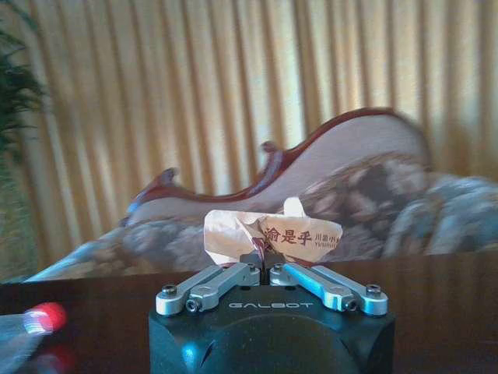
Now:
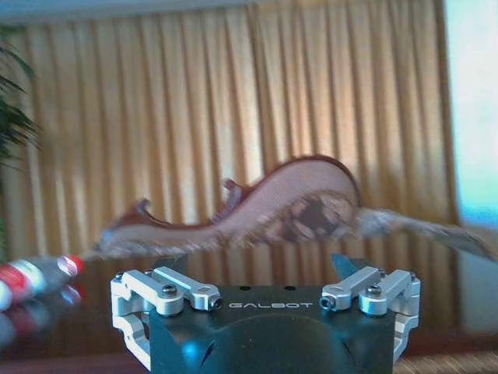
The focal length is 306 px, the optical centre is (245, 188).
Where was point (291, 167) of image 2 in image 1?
[343, 124]
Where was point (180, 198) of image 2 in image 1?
[211, 164]
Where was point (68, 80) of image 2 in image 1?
[78, 33]
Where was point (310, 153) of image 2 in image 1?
[362, 106]
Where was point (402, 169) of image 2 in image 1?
[477, 122]
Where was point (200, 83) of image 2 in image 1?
[228, 27]
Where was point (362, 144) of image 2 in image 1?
[427, 92]
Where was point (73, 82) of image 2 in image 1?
[84, 36]
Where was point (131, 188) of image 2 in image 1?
[156, 154]
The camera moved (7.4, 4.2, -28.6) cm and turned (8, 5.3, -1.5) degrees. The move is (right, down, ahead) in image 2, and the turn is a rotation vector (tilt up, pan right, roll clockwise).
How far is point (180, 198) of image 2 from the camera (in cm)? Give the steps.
In image 1: (211, 164)
Lens distortion: small
With the camera's turn undone = (211, 164) rotated by (-8, -5.3, 1.5) degrees = (182, 206)
Disparity in y = 206 - 198 = 8 px, too small to triangulate
Estimated depth ≈ 246.7 cm
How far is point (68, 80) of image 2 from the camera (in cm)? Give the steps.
In image 1: (78, 33)
Lens distortion: small
With the camera's turn undone = (78, 33) rotated by (-8, -5.3, 1.5) degrees = (55, 72)
Disparity in x = 55 - 68 = -13 px
Pixels from centre = 55 - 245 = -190 px
Depth = (focal length · move right - pixels from centre · move ahead) / disparity = (306 · 7.4 - (-190) · (-28.6)) / (-13) = (2264.4 - 5434) / (-13) = -3169.6 / (-13) = 243.8 cm
